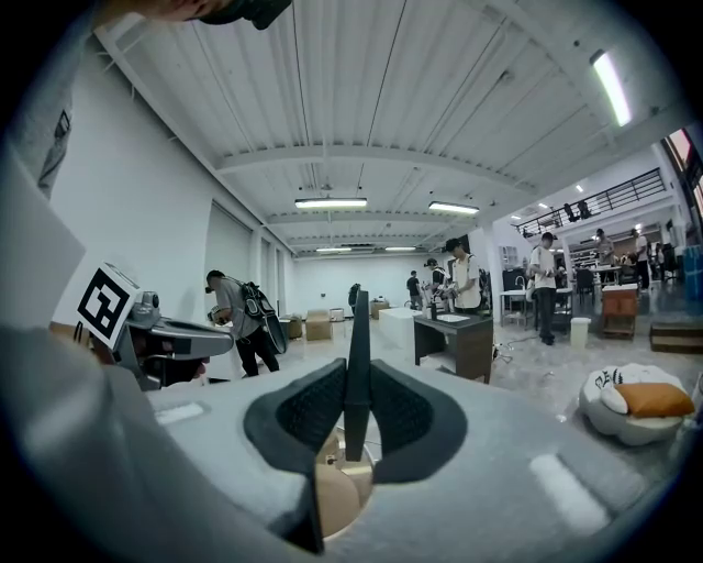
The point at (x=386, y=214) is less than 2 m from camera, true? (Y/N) N
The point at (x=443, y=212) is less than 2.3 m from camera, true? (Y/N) N
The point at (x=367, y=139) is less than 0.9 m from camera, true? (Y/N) N
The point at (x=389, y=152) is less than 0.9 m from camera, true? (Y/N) N
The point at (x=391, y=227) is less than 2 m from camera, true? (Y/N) N
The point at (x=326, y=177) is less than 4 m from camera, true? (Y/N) Y
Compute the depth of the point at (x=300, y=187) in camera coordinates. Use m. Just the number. 2.57
